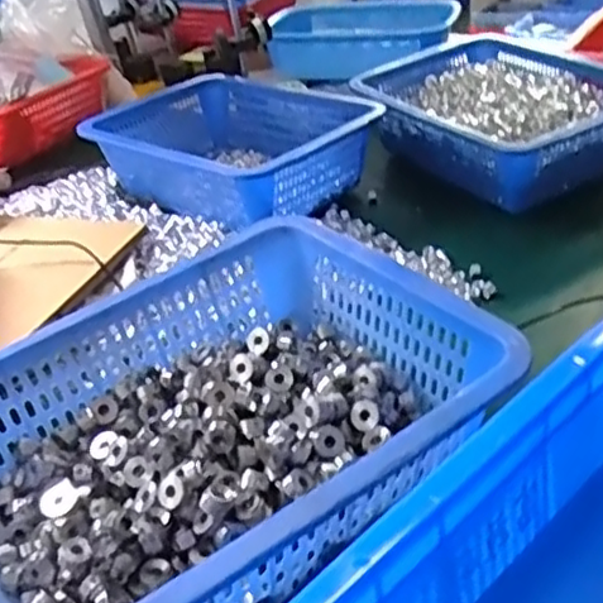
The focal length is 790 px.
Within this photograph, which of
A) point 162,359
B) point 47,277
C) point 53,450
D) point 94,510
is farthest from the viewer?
point 47,277

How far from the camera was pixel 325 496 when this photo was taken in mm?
409

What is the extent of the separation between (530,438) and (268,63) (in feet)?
2.67

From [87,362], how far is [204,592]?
0.25 metres

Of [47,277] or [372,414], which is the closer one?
[372,414]

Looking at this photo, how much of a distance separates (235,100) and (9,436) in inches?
23.48

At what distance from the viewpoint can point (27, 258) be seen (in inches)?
30.55

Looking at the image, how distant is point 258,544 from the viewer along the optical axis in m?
0.39

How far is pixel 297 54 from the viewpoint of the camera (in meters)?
1.11

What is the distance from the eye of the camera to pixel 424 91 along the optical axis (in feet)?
3.18

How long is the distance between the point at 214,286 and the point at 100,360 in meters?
0.10

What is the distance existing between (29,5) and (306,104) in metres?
0.42

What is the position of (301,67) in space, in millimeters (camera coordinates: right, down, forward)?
(0, -334, 1123)

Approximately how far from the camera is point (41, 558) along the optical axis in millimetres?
501

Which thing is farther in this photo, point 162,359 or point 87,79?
point 87,79

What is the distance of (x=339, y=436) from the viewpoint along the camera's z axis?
1.677 ft

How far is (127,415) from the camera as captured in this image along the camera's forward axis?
1.872ft

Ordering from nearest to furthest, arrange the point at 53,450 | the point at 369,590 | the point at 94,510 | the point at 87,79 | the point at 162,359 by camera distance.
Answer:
the point at 369,590, the point at 94,510, the point at 53,450, the point at 162,359, the point at 87,79

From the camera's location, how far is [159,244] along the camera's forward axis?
812 mm

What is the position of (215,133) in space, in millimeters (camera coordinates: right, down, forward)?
(-113, -221, 1040)

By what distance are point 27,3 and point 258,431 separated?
2.803 feet

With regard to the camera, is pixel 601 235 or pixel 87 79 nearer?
pixel 601 235

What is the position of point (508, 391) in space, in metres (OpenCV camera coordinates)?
(0.121, 0.052, 0.455)
